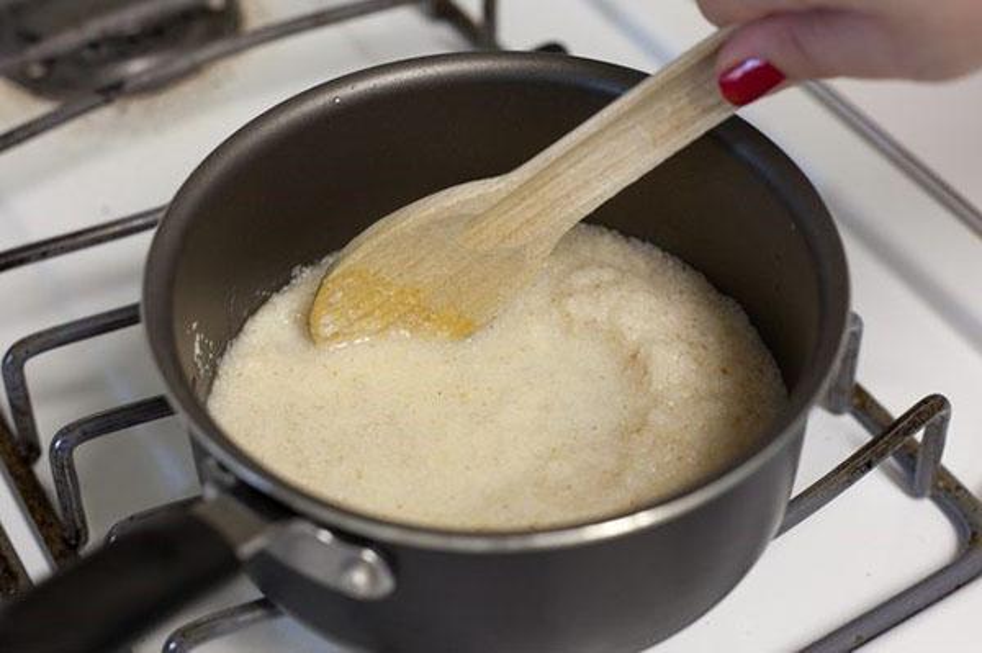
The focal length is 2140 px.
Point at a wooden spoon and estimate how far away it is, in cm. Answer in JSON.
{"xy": [509, 216], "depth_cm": 58.7}
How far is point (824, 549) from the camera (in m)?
0.580
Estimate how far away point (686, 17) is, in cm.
74.5
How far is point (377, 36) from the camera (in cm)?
74.8
